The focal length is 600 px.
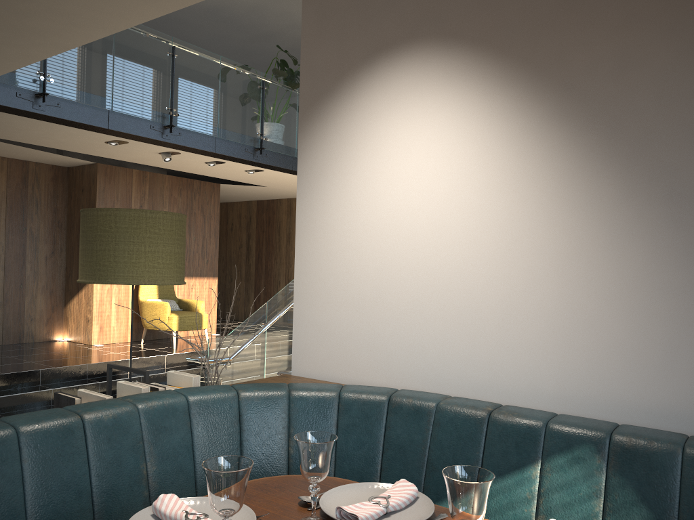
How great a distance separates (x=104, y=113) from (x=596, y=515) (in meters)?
6.34

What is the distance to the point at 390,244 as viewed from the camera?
222 cm

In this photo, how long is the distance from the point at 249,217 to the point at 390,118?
37.3ft

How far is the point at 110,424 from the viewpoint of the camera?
166 cm

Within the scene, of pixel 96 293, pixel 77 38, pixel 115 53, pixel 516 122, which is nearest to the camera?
pixel 516 122

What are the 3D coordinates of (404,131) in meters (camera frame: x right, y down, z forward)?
(0.21, -0.50, 2.20)

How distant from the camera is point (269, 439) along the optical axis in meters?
1.96

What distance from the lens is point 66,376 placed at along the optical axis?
7025 mm

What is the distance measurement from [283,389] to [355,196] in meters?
0.79

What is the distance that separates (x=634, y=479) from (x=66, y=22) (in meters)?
3.85

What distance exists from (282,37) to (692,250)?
11.4 metres

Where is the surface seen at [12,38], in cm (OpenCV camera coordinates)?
(-221, -152, 396)

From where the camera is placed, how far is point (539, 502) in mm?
1639

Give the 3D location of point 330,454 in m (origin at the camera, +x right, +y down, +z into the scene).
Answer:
(-0.04, 0.41, 1.33)

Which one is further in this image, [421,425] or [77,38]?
[77,38]

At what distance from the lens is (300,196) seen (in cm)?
249

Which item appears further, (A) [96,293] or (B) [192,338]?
(B) [192,338]

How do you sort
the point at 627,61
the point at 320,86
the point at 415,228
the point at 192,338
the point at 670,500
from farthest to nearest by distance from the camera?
the point at 192,338 > the point at 320,86 > the point at 415,228 > the point at 627,61 > the point at 670,500

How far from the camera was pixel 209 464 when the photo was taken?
1.17m

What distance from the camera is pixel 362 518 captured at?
1.31m

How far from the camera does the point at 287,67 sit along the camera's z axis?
9450 mm

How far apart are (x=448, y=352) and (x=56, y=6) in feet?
9.94

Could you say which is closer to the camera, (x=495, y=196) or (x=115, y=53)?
(x=495, y=196)
